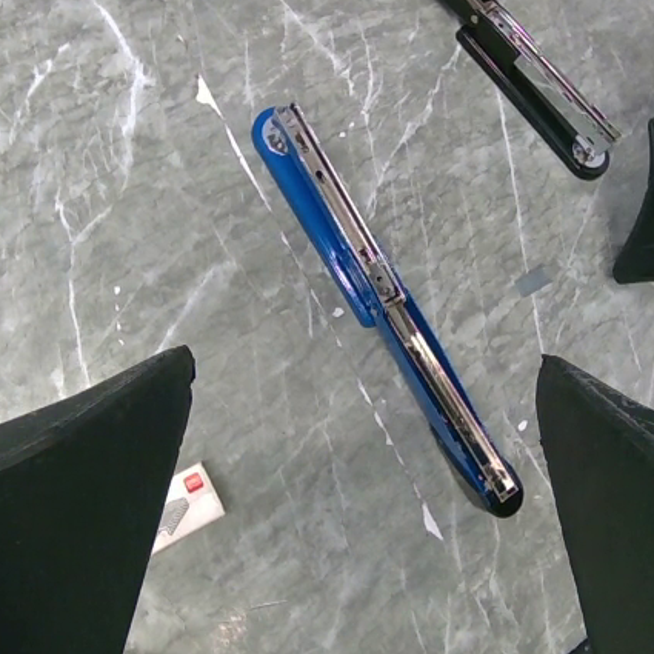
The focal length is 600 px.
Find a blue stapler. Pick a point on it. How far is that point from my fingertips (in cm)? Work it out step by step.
Where the fingertips would meet: at (363, 366), depth: about 14.9 cm
Blue stapler: at (387, 303), depth: about 35.8 cm
Forward = object depth - fingertip depth = 35.8 - 14.9 = 20.9 cm
Right of the fingertips: about 0.6 cm
Down from the fingertips: about -1.2 cm
Straight-line distance = sqrt(forward^2 + right^2 + down^2) = sqrt(20.9^2 + 0.6^2 + (-1.2)^2) = 20.9 cm
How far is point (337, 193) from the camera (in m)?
0.365
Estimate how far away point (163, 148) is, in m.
0.366
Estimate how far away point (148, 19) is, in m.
0.381
